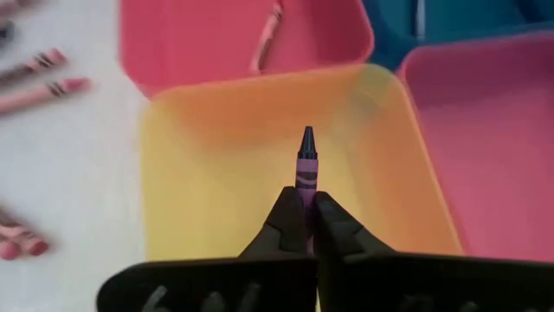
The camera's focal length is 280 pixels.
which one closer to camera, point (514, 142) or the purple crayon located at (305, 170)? the purple crayon located at (305, 170)
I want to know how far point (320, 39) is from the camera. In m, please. 0.226 m
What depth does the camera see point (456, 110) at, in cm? 21.3 cm
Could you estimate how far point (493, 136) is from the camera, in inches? 8.3 in
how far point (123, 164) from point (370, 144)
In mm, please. 175 mm
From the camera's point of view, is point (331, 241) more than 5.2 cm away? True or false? true
